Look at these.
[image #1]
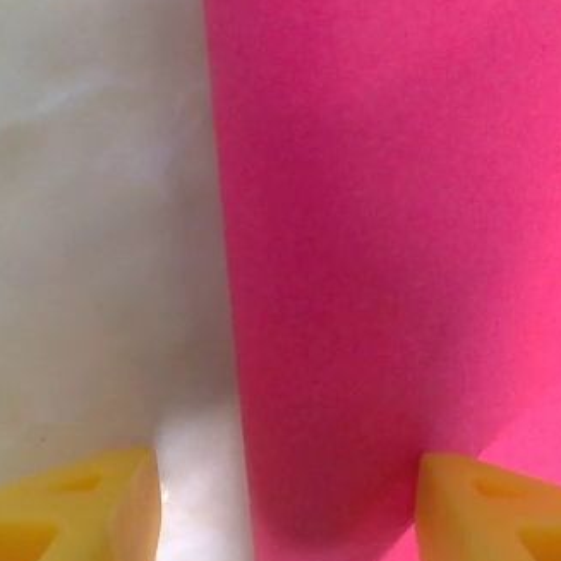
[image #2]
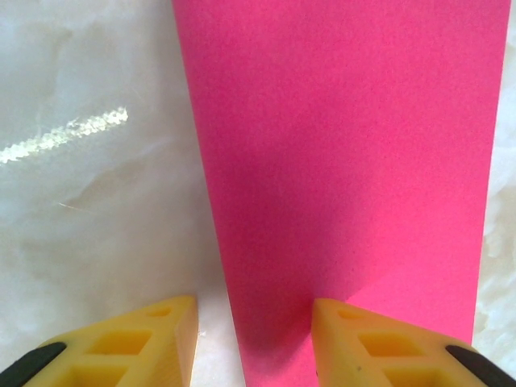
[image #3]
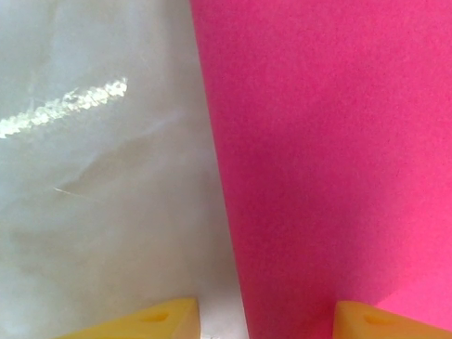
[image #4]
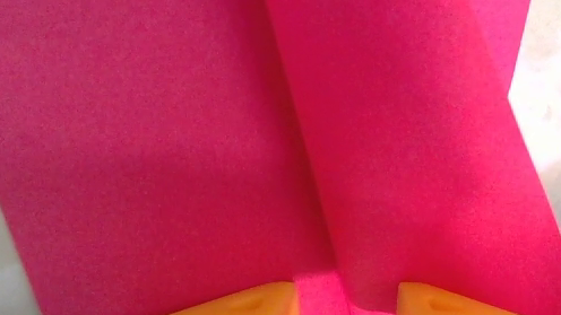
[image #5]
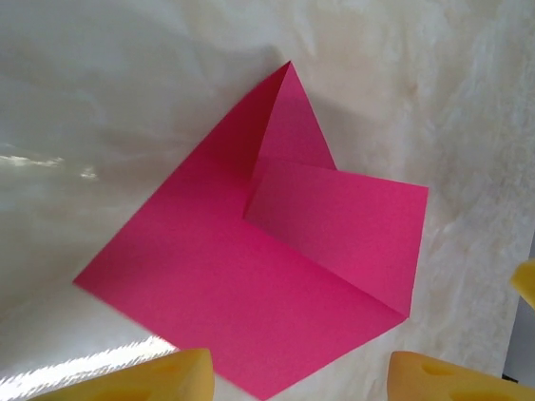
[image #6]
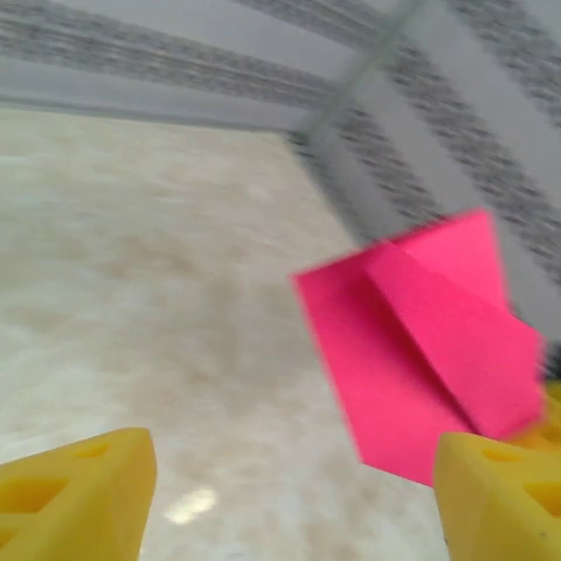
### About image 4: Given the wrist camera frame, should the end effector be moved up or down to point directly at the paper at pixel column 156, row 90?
Camera frame says up.

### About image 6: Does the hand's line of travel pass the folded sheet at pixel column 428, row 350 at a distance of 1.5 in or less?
No

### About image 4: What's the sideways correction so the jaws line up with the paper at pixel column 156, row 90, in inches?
1.1 in to the left to line up with the paper at pixel column 156, row 90.

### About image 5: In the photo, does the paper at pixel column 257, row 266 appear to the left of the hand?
Yes

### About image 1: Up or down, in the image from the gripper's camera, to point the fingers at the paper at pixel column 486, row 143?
Should be up.

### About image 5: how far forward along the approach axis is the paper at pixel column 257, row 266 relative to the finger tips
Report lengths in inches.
2.1 in or so.

